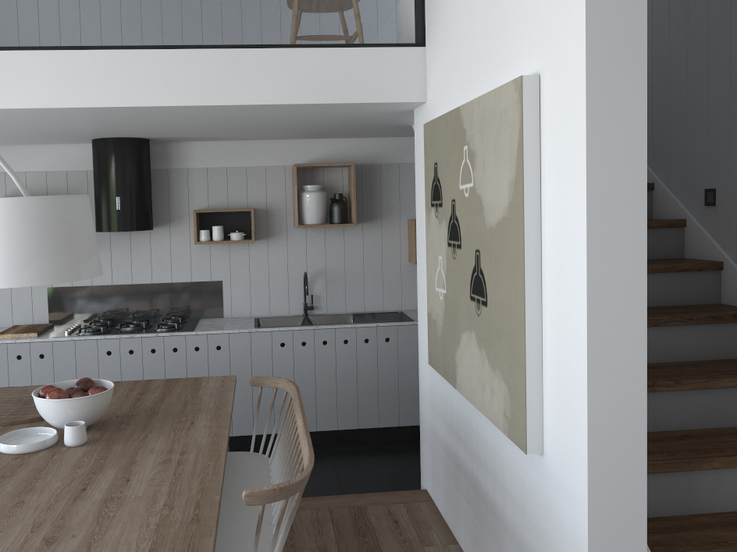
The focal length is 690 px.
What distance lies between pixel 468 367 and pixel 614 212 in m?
1.13

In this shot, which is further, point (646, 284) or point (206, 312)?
point (206, 312)

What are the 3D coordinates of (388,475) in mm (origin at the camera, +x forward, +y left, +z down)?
(4557, -129, 1291)

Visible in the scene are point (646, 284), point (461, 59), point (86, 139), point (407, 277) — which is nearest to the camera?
point (646, 284)

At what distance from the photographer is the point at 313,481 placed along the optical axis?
4.46 m

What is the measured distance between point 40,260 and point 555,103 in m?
1.68

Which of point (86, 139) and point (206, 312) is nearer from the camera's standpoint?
point (86, 139)

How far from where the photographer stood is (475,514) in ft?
10.1

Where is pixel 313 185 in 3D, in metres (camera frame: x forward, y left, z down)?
(5.21, 0.42, -0.69)

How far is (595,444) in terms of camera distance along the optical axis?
79.0 inches

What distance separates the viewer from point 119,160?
15.7ft

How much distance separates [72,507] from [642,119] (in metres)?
1.98

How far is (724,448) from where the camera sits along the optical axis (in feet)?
8.13

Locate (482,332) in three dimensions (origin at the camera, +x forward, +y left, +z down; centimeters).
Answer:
(269, -44, 21)

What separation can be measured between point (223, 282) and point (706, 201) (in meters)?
3.45

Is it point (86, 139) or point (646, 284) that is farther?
point (86, 139)

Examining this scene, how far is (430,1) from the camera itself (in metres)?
3.45

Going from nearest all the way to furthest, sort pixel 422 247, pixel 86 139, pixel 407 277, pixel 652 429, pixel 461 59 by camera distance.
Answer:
pixel 652 429 → pixel 461 59 → pixel 422 247 → pixel 86 139 → pixel 407 277

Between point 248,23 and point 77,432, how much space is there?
7.14ft

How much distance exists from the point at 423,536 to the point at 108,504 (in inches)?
72.2

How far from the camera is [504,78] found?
2.49m

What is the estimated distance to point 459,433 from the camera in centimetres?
328

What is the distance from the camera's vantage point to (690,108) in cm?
343
